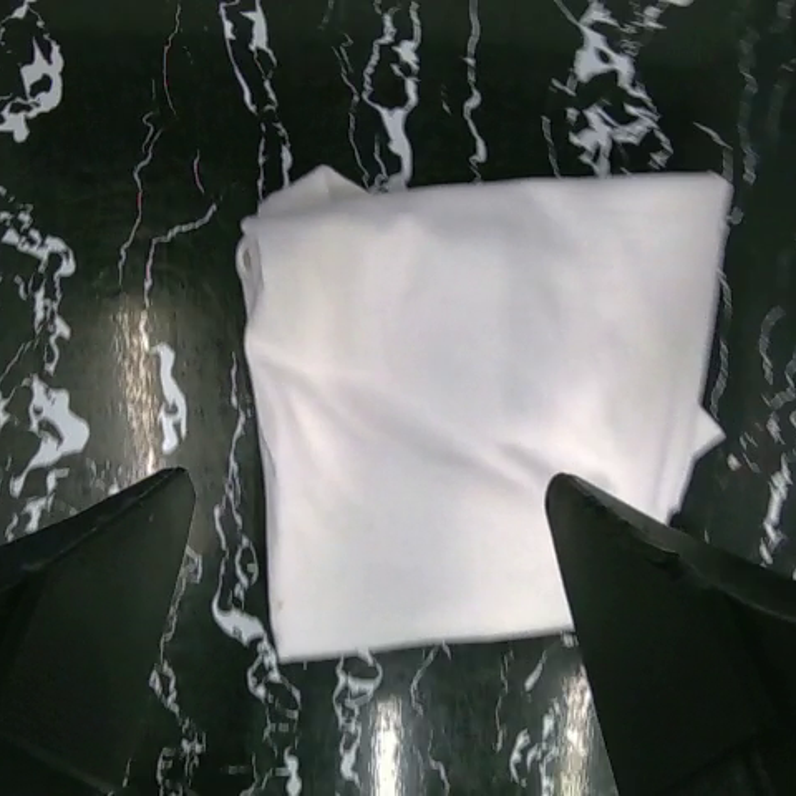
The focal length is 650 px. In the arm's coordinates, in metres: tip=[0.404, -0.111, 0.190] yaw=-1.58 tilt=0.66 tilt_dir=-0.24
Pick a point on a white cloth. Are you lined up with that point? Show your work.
White cloth: at (461, 344)
Where the gripper would land if it went straight down: (315, 376)
Error right in the picture ≈ 0.065 m
Error up in the picture ≈ 0.015 m
Picture right, in the arm's axes = (cos(yaw), sin(yaw)) = (cos(-1.58), sin(-1.58)) = (-0.009, -1.000)
Picture up, in the arm's axes = (-sin(yaw), cos(yaw)) = (1.000, -0.009)
Move = error right × picture right + error up × picture up = 0.065 × (-0.009, -1.000) + 0.015 × (1.000, -0.009) = (0.014, -0.065) m
Target = tip + move = (0.404, -0.111) + (0.014, -0.065) = (0.418, -0.176) m
Distance to move = √(0.014² + (-0.065)²) = 0.066 m
Lined up (within 0.02 m)? 0.066 ≥ 0.02, so no
